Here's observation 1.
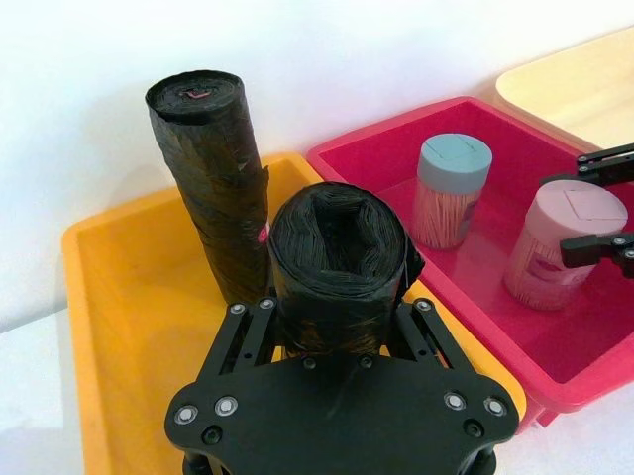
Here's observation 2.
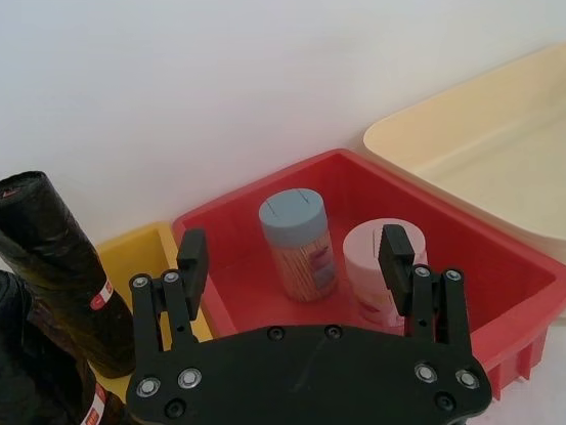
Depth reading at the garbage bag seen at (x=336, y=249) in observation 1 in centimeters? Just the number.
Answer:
12.3
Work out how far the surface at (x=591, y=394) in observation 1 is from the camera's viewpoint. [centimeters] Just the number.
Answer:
16.5
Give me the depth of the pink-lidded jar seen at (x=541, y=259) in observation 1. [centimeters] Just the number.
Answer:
25.4
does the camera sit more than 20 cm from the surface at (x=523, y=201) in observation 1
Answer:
Yes.
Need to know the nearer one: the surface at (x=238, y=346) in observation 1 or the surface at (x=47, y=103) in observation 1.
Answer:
surface at (x=238, y=346) in observation 1
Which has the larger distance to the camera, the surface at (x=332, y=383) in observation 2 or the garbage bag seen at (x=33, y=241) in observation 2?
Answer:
garbage bag seen at (x=33, y=241) in observation 2
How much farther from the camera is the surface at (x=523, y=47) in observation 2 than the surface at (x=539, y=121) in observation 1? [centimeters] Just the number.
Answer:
15.8
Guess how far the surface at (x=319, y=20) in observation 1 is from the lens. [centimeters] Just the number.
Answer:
26.7
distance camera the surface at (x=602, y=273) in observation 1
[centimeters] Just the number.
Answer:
29.9
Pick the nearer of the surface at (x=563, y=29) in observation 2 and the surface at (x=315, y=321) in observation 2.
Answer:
surface at (x=315, y=321) in observation 2
